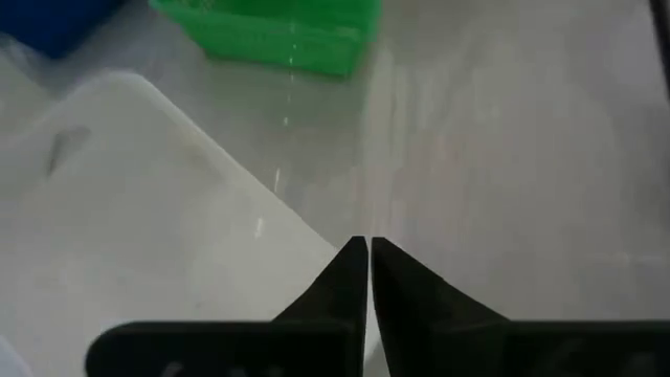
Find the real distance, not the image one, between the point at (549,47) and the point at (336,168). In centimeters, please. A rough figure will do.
approx. 21 cm
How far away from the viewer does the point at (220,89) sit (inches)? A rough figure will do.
approx. 11 in
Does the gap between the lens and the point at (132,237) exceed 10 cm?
yes
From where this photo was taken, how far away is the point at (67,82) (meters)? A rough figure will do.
approx. 0.27 m
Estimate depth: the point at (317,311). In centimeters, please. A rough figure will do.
approx. 6 cm
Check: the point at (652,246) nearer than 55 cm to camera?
yes
